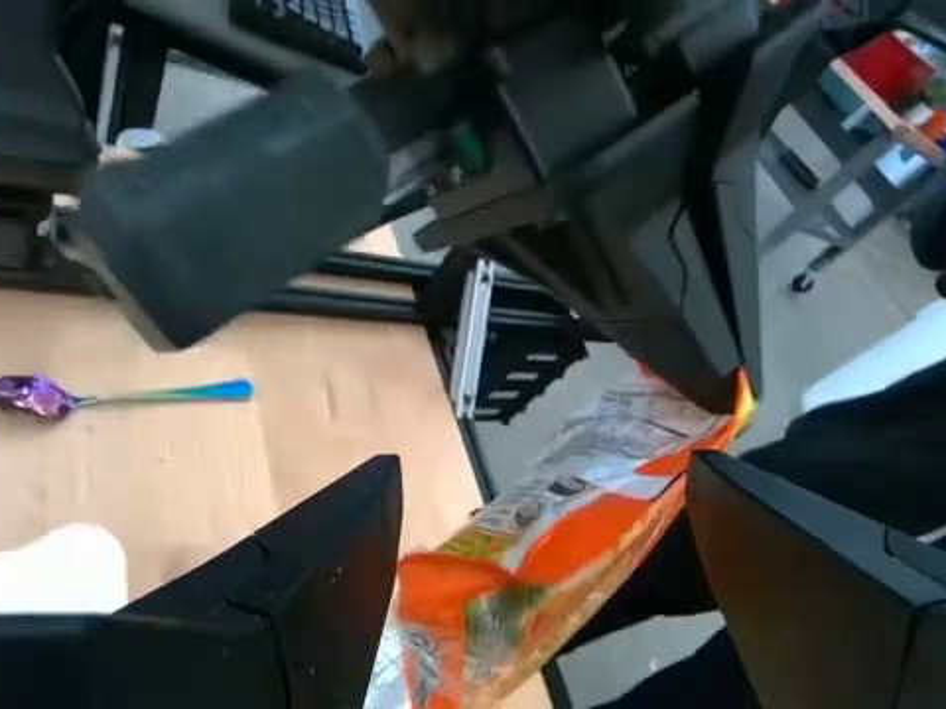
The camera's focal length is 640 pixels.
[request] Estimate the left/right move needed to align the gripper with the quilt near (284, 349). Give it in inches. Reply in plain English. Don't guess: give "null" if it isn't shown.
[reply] null
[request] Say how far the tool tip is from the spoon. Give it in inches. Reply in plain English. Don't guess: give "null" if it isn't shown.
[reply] The spoon is 17.1 in away.
